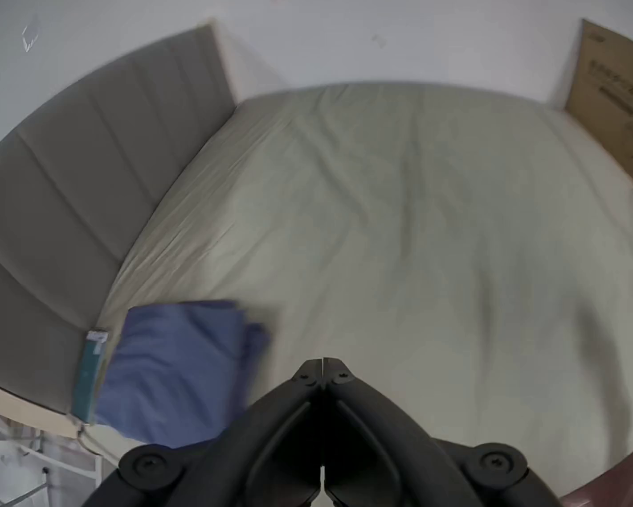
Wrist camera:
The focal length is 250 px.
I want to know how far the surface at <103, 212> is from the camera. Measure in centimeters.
36.1 centimeters
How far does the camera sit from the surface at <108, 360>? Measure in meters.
0.290 meters
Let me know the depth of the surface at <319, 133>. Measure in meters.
0.580 meters
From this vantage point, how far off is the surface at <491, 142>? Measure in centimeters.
48.1 centimeters
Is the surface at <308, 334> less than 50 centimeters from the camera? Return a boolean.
true
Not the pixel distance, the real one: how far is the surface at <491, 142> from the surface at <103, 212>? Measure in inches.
33.4 inches
